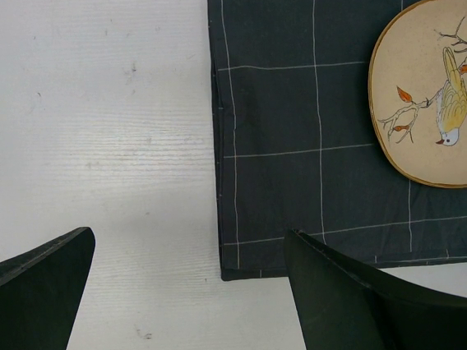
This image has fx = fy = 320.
**How far ahead of the fingertips, along the approach axis, is the plate located at (426, 94)?
Options: 5.8 centimeters | 22.0 centimeters | 3.0 centimeters | 11.3 centimeters**
22.0 centimeters

**how much left or right till im lined up with the plate located at (426, 94)
Options: right by 24.5 centimeters | left by 24.5 centimeters**
right by 24.5 centimeters

